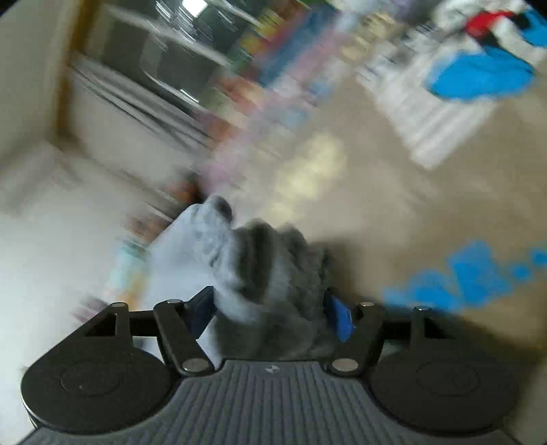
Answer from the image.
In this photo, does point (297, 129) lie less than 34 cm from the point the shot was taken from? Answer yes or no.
No.
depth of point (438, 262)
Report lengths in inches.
4.3 in.
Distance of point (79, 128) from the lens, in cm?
187.3 cm.
